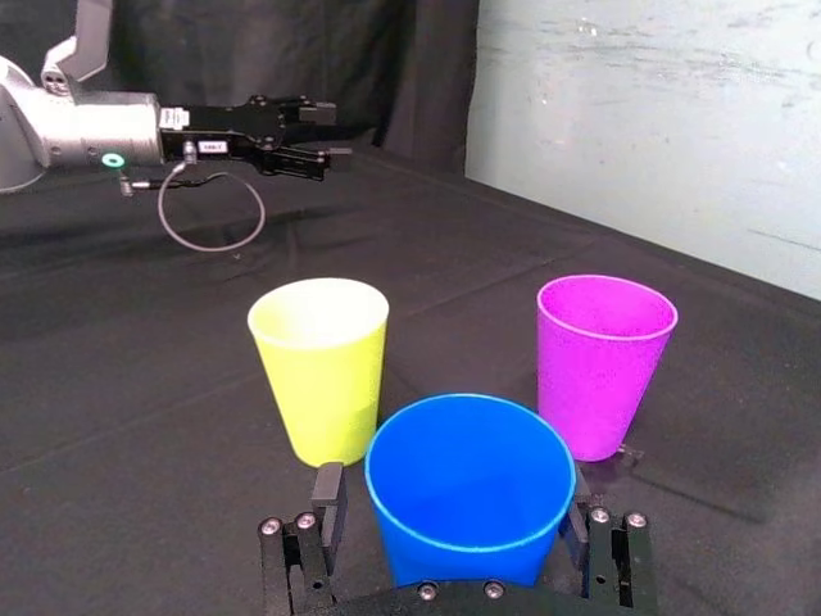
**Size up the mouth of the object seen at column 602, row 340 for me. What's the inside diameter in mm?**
63 mm

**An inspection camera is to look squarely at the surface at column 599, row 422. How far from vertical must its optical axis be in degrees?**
83°

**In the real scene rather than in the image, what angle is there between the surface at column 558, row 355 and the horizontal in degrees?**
82°

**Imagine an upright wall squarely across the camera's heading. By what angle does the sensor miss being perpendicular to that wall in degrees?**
60°

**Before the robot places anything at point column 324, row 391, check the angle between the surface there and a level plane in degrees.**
81°

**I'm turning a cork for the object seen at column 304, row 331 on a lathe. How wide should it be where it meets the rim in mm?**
60 mm

